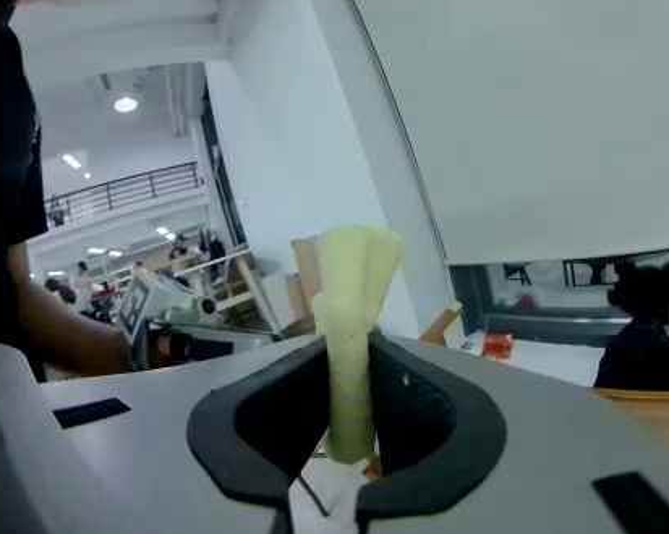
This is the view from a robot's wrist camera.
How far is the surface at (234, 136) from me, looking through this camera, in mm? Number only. 1987
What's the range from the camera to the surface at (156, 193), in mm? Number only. 5394
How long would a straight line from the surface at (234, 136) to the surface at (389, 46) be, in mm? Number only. 1803
